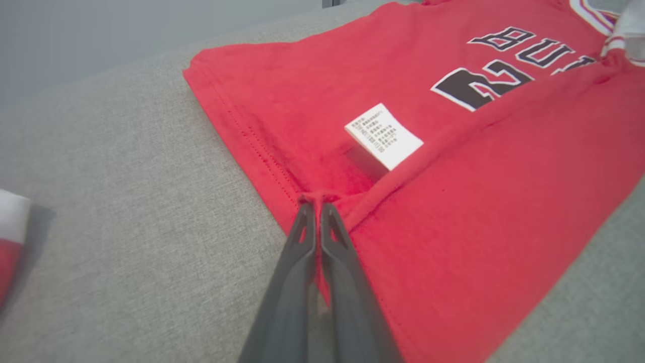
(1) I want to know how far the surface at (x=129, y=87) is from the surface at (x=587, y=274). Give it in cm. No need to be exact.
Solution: 32 centimeters
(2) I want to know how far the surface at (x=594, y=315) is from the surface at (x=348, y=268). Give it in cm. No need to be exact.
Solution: 12 centimeters
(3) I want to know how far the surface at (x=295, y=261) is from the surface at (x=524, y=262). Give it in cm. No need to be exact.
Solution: 10 centimeters
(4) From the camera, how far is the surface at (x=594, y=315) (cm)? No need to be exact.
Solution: 10 centimeters
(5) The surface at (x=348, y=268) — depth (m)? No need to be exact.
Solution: 0.07 meters
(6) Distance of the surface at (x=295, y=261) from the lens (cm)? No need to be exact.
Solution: 7 centimeters
